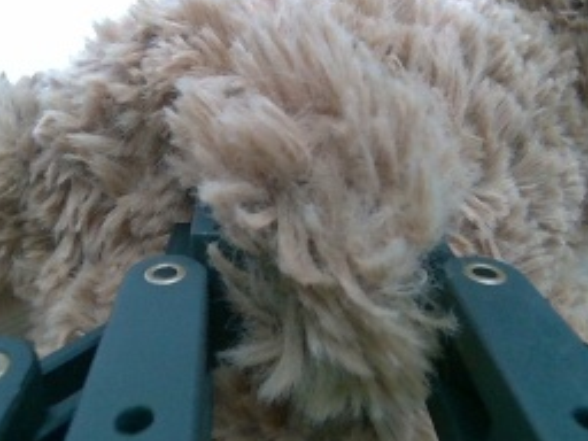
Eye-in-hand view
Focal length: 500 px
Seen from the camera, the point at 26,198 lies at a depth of 0.108 m.
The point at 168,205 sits 0.097 m from the camera.
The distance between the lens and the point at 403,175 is 0.079 m.
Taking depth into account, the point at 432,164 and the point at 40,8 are 0.250 m apart.
